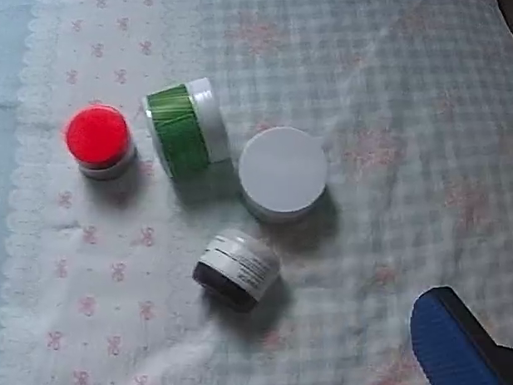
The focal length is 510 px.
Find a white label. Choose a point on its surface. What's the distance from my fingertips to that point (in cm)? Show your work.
Where the fingertips would meet: at (196, 288), depth: about 12.9 cm
White label: at (239, 257), depth: about 33.9 cm
Forward = object depth - fingertip depth = 33.9 - 12.9 = 21.0 cm
Right of the fingertips: about 3.0 cm
Down from the fingertips: about 3.7 cm
Total distance = sqrt(forward^2 + right^2 + down^2) = sqrt(21.0^2 + 3.0^2 + 3.7^2) = 21.5 cm
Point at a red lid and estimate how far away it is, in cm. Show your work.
Pixel: (99, 140)
Opposite edges: (65, 136), (129, 136)
Size in the image = 129 - 65 = 64 px
Actual size: about 5.2 cm
Distance = focal length * actual size / size in the image = 510 * 5.2 / 64 = 41.4 cm
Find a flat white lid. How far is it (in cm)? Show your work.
Pixel: (284, 174)
Opposite edges: (272, 127), (295, 219)
Size in the image = sqrt((295 - 272)^2 + (219 - 127)^2) = 95 px
Actual size: about 7.2 cm
Distance = focal length * actual size / size in the image = 510 * 7.2 / 95 = 38.7 cm
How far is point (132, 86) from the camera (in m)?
0.46
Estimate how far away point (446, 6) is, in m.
0.47
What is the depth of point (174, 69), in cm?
45.9
